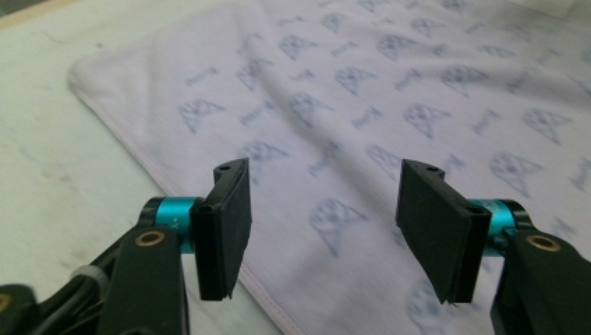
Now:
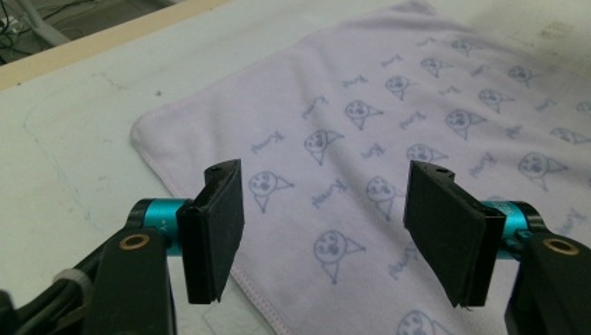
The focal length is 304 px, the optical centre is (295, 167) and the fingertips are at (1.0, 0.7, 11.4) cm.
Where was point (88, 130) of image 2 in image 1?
[26, 79]
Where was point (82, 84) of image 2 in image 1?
[22, 41]
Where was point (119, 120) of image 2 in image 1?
[57, 69]
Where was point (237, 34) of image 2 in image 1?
out of view
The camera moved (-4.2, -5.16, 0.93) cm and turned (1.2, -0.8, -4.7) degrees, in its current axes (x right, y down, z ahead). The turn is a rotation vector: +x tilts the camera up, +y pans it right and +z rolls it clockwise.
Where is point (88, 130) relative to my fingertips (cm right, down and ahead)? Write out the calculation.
In image 1: (26, 79)
Lens distortion: small
Corrected for the turn = (26, 79) rotated by (-1.2, 0.8, 4.7) degrees = (43, 66)
Disparity in y = 66 - 130 = -64 px
Pixels from centre = 66 - 167 = -101 px
Depth = (focal length × move down - pixels from centre × move ahead) / disparity = (304 × (-5.16) - (-101) × 0.93) / (-64) = (-1568.64 - (-93.93)) / (-64) = -1474.71 / (-64) = 23.0 cm
Right of the camera ≈ -15.8 cm
Down from the camera ≈ -2.9 cm
Offset = (right, down, depth) - fingertips = (-15.8, -2.9, 23.0) - (1.0, 0.7, 11.4) = (-16.8, -3.6, 11.6) cm
If I closed now, would that point be between the fingertips? no
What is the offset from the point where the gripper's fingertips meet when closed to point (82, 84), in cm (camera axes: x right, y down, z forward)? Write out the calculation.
In image 1: (22, 41)
Lens distortion: small
Corrected for the turn = (22, 41) rotated by (-1.2, 0.8, 4.7) degrees = (43, 29)
Disparity in y = 29 - 84 = -55 px
Pixels from centre = 29 - 167 = -138 px
Depth = (focal length × move down - pixels from centre × move ahead) / disparity = (304 × (-5.16) - (-138) × 0.93) / (-55) = (-1568.64 - (-128.34)) / (-55) = -1440.3 / (-55) = 26.2 cm
Right of the camera ≈ -18.6 cm
Down from the camera ≈ -7.3 cm
Offset = (right, down, depth) - fingertips = (-18.6, -7.3, 26.2) - (1.0, 0.7, 11.4) = (-19.6, -8.0, 14.8) cm
If I closed now, would that point be between the fingertips? no
